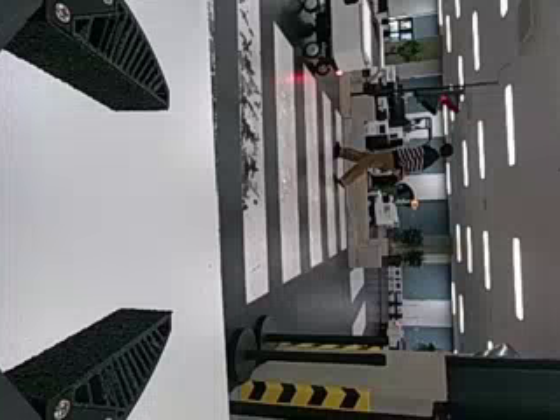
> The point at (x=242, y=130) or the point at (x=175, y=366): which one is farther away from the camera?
point at (x=242, y=130)
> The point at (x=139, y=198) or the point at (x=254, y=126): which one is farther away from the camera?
point at (x=254, y=126)
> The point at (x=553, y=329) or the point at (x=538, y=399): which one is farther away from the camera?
point at (x=553, y=329)
